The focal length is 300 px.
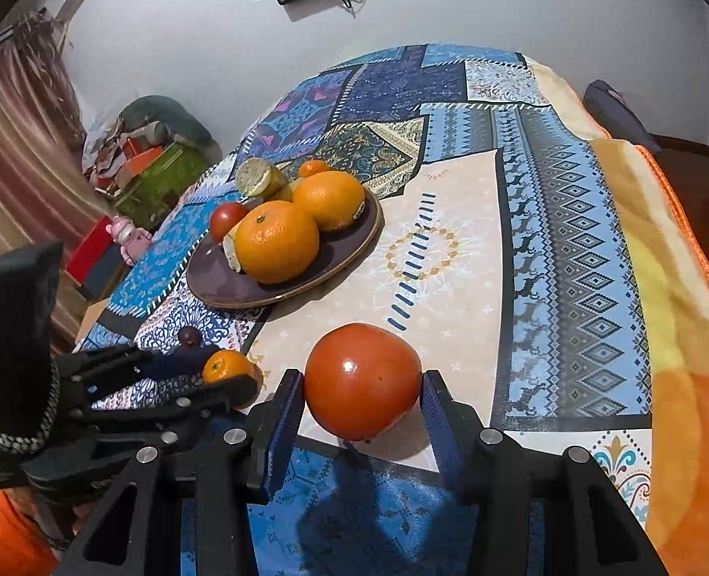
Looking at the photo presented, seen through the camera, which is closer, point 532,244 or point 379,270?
point 532,244

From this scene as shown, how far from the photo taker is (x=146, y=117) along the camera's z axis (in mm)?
1162

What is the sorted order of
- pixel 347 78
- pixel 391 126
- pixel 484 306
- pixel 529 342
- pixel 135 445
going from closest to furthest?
pixel 135 445 → pixel 529 342 → pixel 484 306 → pixel 391 126 → pixel 347 78

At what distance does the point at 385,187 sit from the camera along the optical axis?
305mm

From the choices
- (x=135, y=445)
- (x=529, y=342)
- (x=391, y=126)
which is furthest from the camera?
(x=391, y=126)

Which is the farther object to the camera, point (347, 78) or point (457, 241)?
point (347, 78)

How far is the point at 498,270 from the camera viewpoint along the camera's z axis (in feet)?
0.57

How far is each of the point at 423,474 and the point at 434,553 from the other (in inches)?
1.59

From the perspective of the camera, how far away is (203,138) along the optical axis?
1.38 metres

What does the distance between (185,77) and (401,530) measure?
1.85m

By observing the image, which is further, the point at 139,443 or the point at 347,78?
the point at 347,78

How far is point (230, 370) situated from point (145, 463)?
0.381 feet

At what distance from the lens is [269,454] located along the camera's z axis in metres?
0.07

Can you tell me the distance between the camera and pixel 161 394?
0.620 feet

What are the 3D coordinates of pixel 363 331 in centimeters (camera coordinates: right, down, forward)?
(0.4, 1.8, 12.3)

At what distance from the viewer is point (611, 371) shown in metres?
0.11

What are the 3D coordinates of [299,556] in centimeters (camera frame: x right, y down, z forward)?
(-2.7, 12.7, 10.1)

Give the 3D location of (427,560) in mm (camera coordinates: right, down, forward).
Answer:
(32, 118, 90)

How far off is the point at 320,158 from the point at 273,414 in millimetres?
378

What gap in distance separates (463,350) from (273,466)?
0.12m

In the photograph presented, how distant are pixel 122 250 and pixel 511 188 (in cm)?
113.5

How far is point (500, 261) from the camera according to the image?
0.17 metres

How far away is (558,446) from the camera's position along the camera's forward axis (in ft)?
0.33
